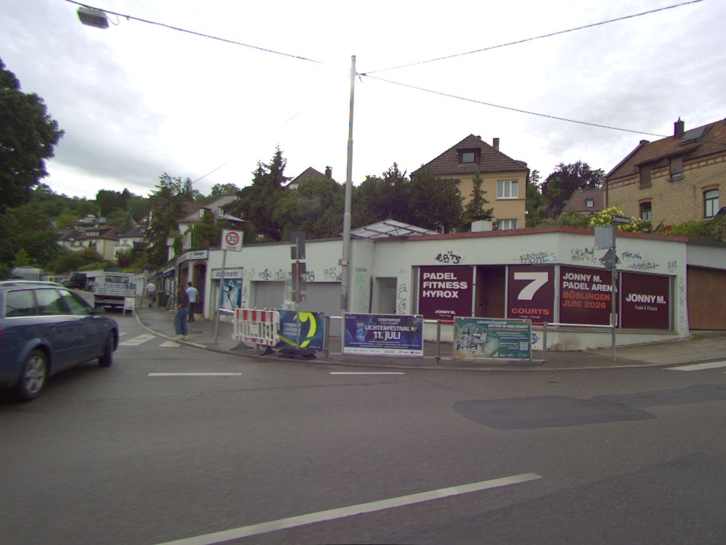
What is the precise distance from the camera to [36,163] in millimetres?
27627

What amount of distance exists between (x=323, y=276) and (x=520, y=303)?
7.05 meters

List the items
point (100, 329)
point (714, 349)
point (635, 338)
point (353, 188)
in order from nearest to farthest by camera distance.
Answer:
point (100, 329) < point (714, 349) < point (635, 338) < point (353, 188)

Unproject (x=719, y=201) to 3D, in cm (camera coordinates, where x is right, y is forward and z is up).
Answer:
(2435, 3026, 467)

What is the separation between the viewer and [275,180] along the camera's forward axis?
3212 cm

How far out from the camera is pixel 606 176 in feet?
126

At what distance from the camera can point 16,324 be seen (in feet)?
17.7

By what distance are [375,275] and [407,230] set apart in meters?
2.08

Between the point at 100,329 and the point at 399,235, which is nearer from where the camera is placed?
the point at 100,329

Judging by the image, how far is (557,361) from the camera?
10.3 m

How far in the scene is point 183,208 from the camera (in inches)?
2936

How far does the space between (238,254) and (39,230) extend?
6253 centimetres

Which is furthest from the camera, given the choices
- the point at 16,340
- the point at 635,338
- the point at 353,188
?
the point at 353,188

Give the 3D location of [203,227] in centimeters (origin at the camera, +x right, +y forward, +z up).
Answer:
(-860, 2417, 230)

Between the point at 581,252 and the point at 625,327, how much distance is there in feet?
9.63

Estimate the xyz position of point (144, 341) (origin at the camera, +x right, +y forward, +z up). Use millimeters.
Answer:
(-5871, 12044, -1772)

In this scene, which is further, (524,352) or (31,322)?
(524,352)

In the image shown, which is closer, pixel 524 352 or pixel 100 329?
pixel 100 329

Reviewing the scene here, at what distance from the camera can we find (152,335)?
1361 cm

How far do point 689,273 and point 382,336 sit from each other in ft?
43.6

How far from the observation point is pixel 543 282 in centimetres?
1331

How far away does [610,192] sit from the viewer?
3780 cm

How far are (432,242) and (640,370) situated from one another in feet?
25.0
